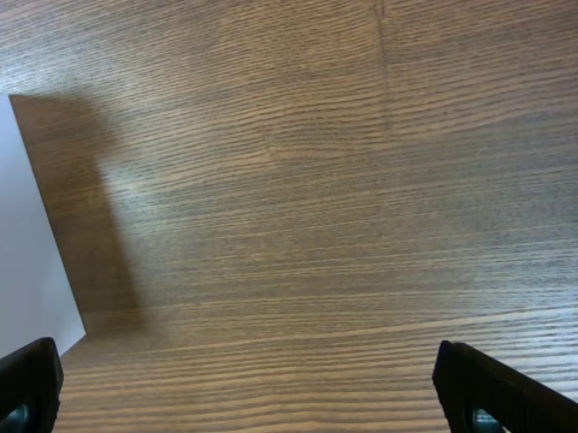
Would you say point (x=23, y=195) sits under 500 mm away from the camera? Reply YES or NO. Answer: YES
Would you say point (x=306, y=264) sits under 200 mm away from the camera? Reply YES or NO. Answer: NO
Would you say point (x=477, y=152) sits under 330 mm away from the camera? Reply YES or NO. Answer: YES
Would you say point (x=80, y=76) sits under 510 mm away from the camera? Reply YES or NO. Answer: YES
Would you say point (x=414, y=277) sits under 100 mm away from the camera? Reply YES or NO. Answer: NO
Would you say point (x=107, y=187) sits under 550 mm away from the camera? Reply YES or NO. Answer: YES
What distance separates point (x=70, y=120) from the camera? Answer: about 258 mm
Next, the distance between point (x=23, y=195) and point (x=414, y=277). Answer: about 271 mm
